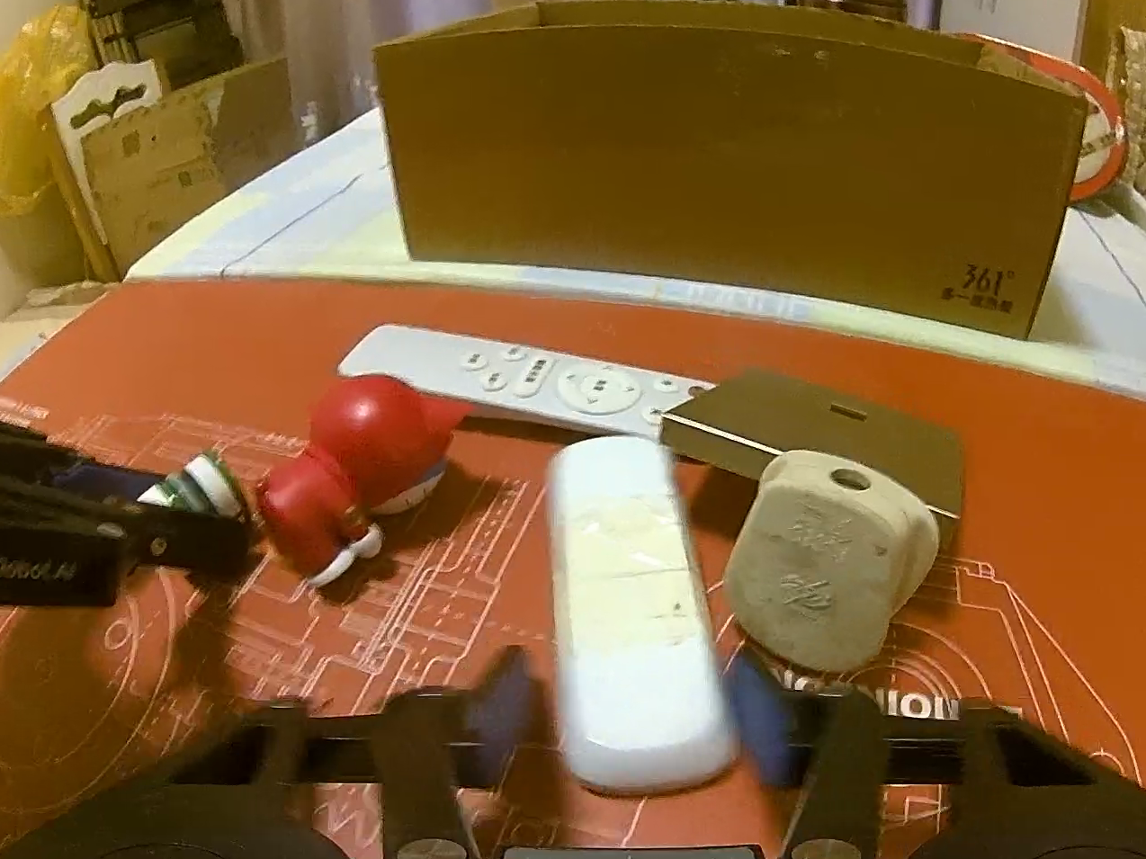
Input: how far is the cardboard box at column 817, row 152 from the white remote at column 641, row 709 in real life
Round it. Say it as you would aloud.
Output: twenty-three centimetres
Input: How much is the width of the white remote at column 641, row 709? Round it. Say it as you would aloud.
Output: four centimetres
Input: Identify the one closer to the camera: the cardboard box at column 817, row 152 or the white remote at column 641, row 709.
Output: the white remote
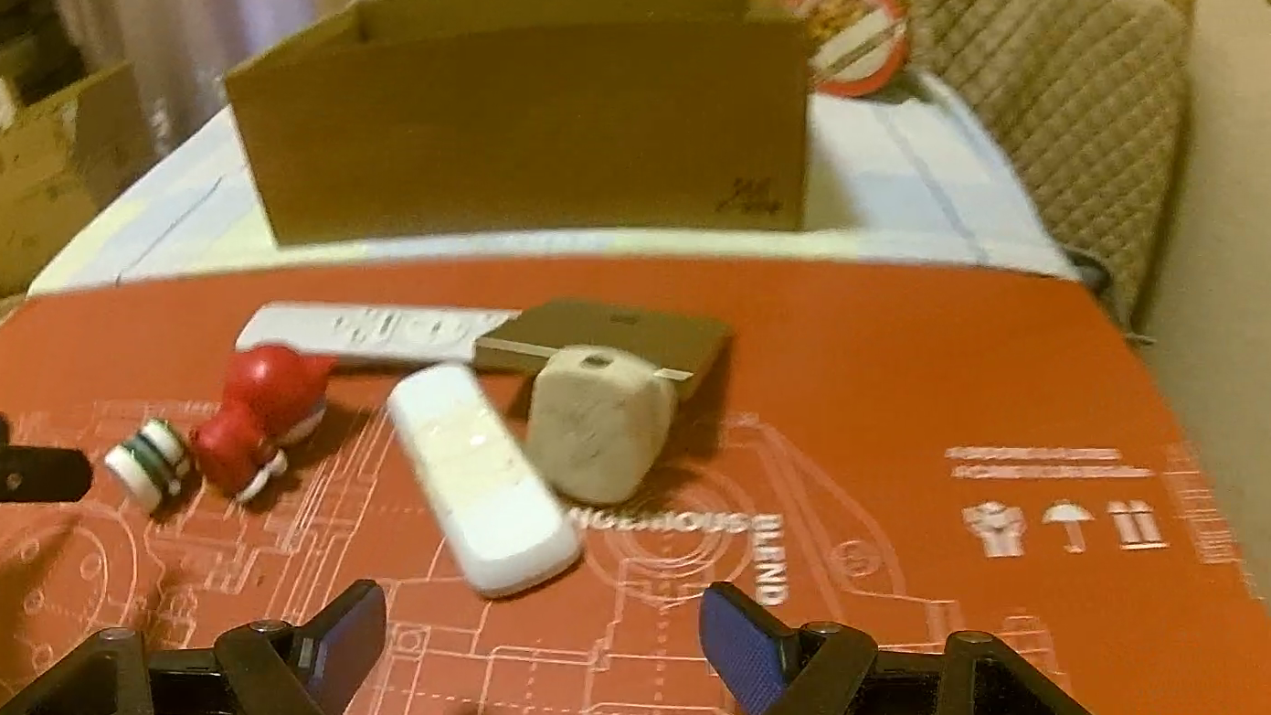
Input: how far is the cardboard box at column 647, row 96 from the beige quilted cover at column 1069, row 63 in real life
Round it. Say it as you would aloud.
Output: sixty-one centimetres
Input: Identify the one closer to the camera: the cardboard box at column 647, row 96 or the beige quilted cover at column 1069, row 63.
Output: the cardboard box
